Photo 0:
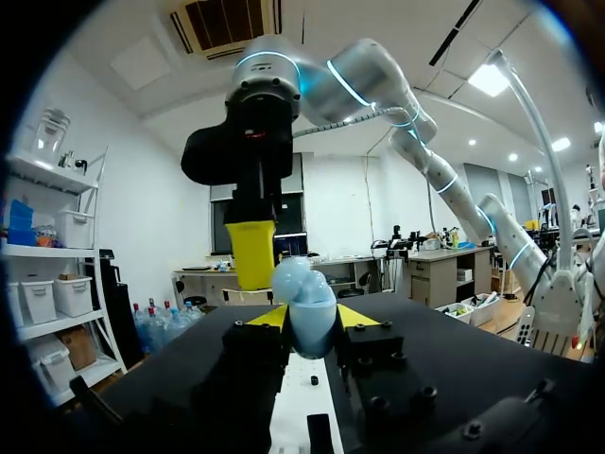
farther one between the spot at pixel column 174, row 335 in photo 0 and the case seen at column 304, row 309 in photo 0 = The spot at pixel column 174, row 335 in photo 0
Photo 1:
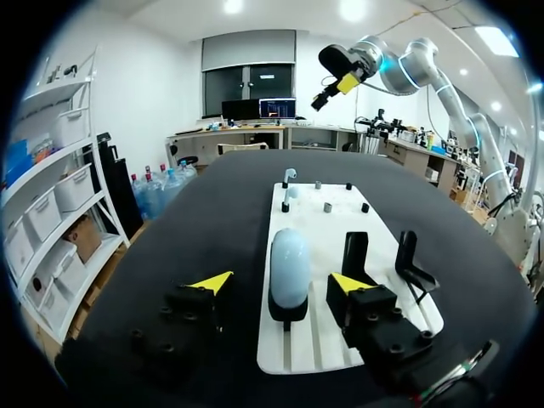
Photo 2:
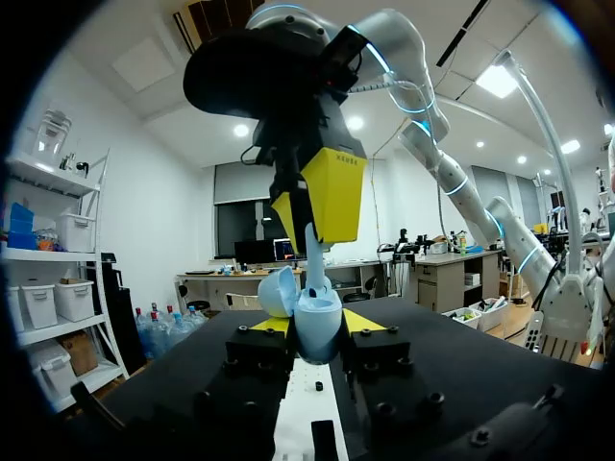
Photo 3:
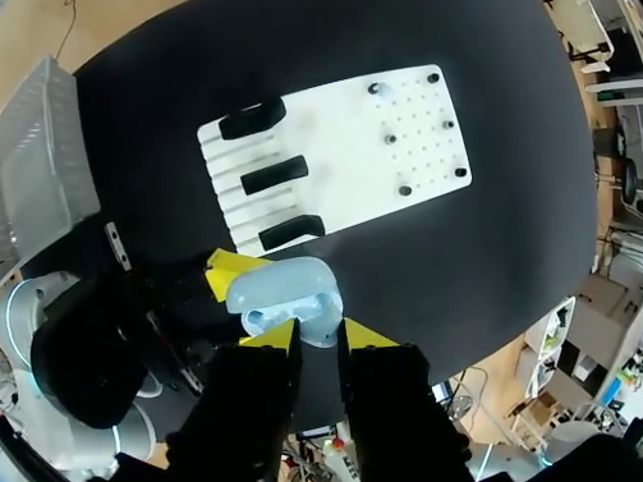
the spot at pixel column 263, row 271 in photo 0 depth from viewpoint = 0.5 feet
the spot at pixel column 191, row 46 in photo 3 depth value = 0.8 feet
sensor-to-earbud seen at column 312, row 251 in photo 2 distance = 0.3 feet
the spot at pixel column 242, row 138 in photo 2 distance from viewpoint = 7.7 feet
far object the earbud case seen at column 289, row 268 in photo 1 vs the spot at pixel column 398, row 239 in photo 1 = The spot at pixel column 398, row 239 in photo 1
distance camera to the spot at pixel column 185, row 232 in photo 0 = 8.5 feet
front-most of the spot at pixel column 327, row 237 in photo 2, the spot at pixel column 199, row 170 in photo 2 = The spot at pixel column 327, row 237 in photo 2
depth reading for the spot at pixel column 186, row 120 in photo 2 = 5.4 feet
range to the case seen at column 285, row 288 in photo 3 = 0.4 feet
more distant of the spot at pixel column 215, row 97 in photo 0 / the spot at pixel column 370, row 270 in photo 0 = The spot at pixel column 370, row 270 in photo 0
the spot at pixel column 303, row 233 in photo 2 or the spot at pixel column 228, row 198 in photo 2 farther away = The spot at pixel column 228, row 198 in photo 2
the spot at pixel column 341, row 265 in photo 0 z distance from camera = 9.4 feet
